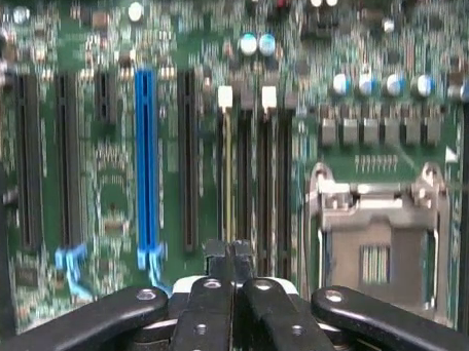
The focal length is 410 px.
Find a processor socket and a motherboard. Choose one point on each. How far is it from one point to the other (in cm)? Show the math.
Processor socket: at (382, 232), depth ~ 20.5 cm
Motherboard: at (157, 122), depth ~ 20.7 cm
Difference across the image ~ 12.7 cm
Depth difference = 20.7 - 20.5 = 0.2 cm
Distance = sqrt(difference across the image**2 + depth difference**2) = sqrt(12.7**2 + 0.2**2) = 12.7 cm
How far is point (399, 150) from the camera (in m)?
0.205
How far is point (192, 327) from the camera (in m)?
0.084
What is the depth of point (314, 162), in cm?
20.6
